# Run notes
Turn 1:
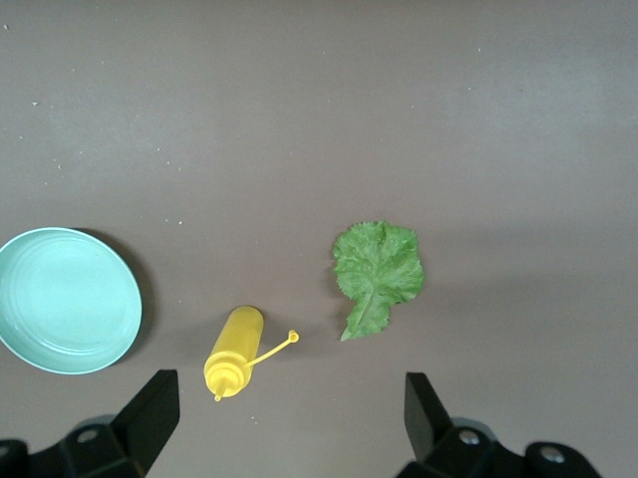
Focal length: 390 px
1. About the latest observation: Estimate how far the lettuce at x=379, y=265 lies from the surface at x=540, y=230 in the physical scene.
It comes to 21.8 centimetres.
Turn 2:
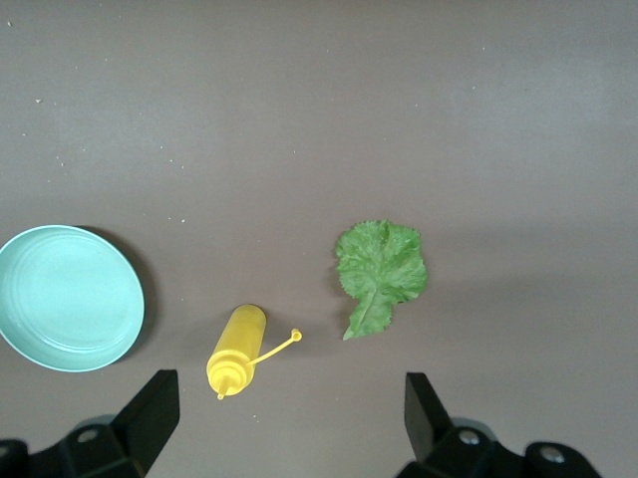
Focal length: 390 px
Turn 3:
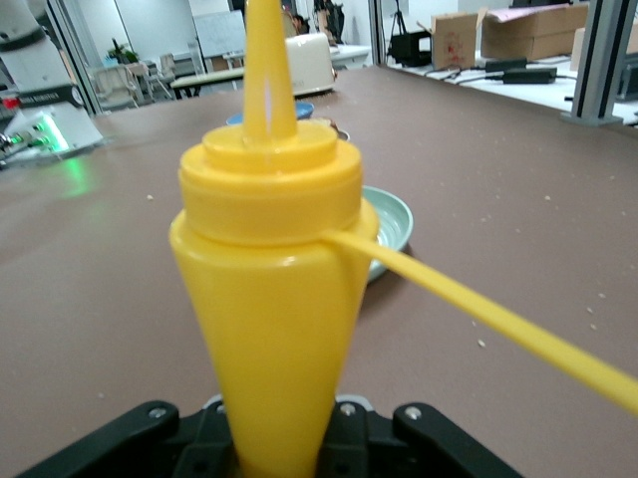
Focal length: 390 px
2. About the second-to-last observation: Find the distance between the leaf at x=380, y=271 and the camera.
49.9 centimetres.
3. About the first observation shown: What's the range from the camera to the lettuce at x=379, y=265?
Its depth is about 50.1 centimetres.
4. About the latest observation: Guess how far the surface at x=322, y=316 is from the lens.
Maybe 6.8 centimetres.
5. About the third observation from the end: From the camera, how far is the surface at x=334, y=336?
Around 53.0 centimetres.
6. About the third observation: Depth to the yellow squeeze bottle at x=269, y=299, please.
Estimated at 6.4 centimetres.
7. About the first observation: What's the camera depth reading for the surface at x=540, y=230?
50.4 centimetres, roughly.
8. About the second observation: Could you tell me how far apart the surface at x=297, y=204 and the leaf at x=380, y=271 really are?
About 13.7 centimetres, straight-line.
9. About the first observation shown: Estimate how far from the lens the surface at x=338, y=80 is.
Somewhere near 46.7 centimetres.
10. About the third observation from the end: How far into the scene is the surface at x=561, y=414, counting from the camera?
55.5 centimetres from the camera.
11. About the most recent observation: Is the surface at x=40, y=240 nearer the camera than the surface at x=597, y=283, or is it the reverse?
Should be the surface at x=597, y=283.
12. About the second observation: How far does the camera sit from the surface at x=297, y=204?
Close to 49.5 centimetres.
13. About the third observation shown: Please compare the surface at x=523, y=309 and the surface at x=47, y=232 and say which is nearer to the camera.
The surface at x=523, y=309 sits closer.
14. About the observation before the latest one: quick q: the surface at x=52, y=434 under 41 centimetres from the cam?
no
